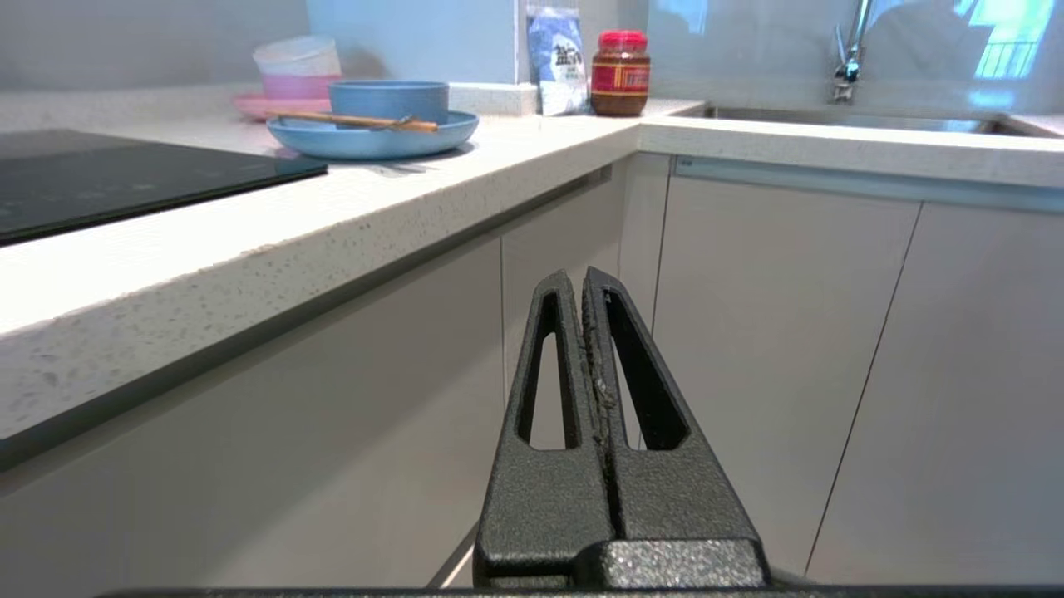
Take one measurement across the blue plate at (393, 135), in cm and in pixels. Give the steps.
Physical span ≈ 18.1 cm
Opposite edges: (278, 140), (472, 133)
Apparent span = √((472 - 278)² + (140 - 133)²) = 194 px
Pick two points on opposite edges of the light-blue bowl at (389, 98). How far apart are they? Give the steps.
Physical span ≈ 11.2 cm
Opposite edges: (329, 94), (448, 103)
Apparent span = √((448 - 329)² + (103 - 94)²) = 119 px
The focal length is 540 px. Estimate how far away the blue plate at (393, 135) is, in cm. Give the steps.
Distance from the camera = focal length · physical span / apparent span = 540 · 18.1 / 194 = 50.4 cm
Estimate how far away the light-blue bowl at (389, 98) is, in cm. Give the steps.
Distance from the camera = focal length · physical span / apparent span = 540 · 11.2 / 119 = 50.8 cm
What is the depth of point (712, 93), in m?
1.311
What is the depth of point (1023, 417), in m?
0.703
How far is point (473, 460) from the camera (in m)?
0.589
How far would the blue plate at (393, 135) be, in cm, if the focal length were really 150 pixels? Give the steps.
Distance from the camera = focal length · physical span / apparent span = 150 · 18.1 / 194 = 14.0 cm
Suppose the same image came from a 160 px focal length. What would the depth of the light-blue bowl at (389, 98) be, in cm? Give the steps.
Distance from the camera = focal length · physical span / apparent span = 160 · 11.2 / 119 = 15.1 cm
